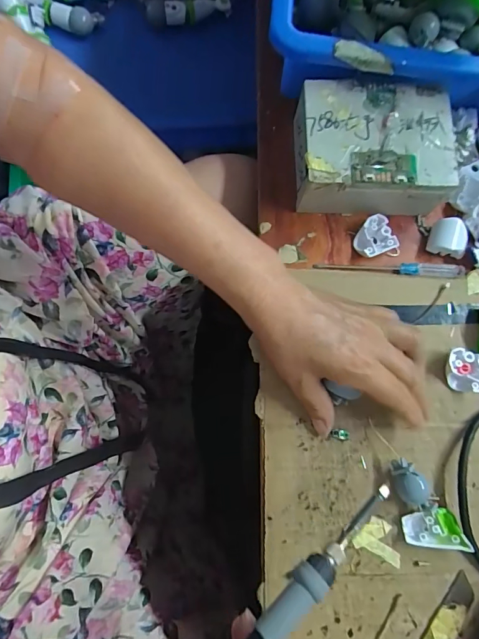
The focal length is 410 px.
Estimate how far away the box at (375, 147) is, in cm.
34.5
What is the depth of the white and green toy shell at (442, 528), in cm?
30.0
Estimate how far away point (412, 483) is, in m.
0.295
